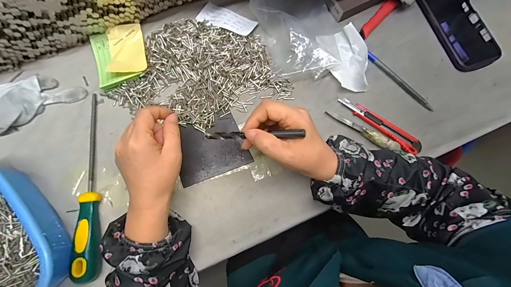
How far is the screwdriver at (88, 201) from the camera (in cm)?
31.3
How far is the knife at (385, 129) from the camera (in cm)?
35.6
